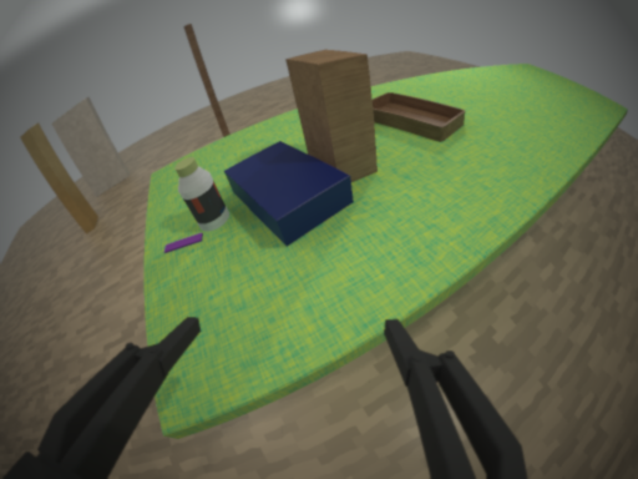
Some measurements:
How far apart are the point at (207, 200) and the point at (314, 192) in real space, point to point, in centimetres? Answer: 14.8
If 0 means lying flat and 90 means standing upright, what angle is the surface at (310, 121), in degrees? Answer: 90
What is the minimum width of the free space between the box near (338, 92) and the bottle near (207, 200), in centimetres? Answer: 16.1
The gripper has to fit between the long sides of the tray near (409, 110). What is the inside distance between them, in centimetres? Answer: 11.0
